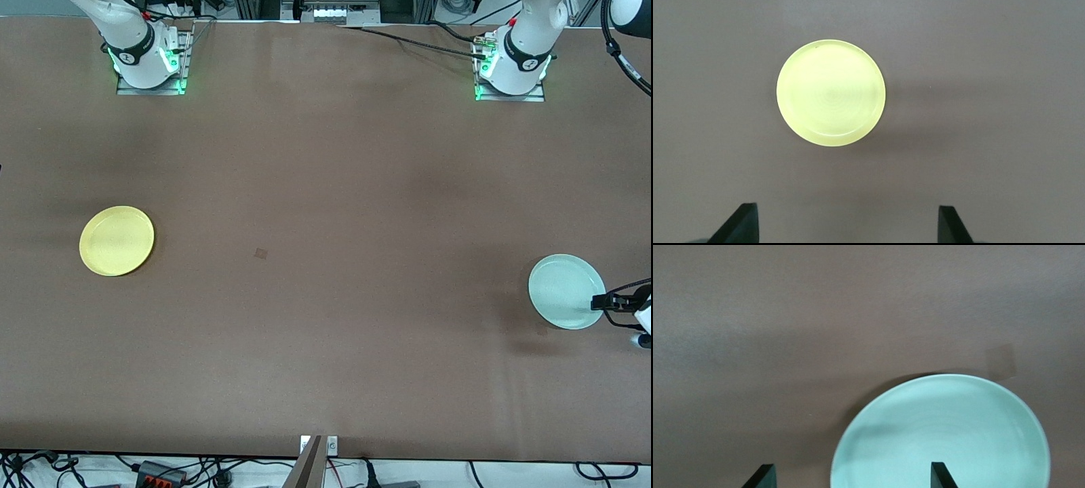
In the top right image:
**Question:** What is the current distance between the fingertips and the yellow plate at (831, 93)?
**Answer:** 38.6 centimetres.

